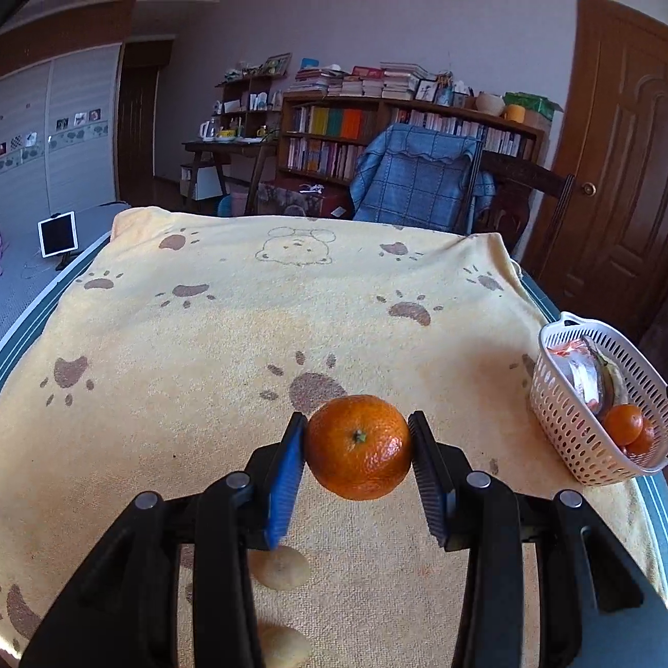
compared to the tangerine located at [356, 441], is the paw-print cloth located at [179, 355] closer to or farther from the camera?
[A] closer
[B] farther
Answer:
B
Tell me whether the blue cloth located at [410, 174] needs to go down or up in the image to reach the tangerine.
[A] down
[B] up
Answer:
A
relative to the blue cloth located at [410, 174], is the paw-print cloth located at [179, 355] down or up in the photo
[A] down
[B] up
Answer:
A
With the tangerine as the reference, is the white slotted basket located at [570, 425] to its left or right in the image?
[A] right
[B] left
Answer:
A
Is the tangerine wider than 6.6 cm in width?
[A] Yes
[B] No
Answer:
B
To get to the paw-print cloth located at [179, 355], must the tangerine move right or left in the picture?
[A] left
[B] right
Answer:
A
